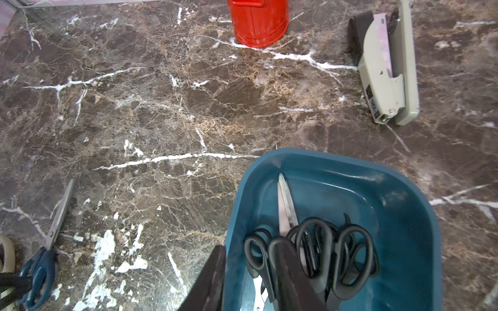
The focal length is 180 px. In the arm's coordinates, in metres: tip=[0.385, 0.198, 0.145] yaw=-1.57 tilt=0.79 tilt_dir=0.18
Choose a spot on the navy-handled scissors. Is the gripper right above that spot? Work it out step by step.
Navy-handled scissors: pixel (44, 258)
Where the gripper would land: (269, 234)
Gap right in the picture ≈ -0.322 m
Gap up in the picture ≈ -0.037 m
Picture right, in the arm's axes = (cos(yaw), sin(yaw)) = (cos(-1.57), sin(-1.57)) = (0.001, -1.000)
Picture up, in the arm's axes = (-sin(yaw), cos(yaw)) = (1.000, 0.001)
Move = gap right * picture right + gap up * picture up = -0.322 * (0.001, -1.000) + (-0.037) * (1.000, 0.001) = (-0.037, 0.322) m
Goal = tip + move = (0.385, 0.198) + (-0.037, 0.322) = (0.348, 0.520) m
Distance to move = sqrt((-0.037)^2 + 0.322^2) = 0.324 m
Lined up (within 0.02 m)? 0.324 >= 0.02, so no
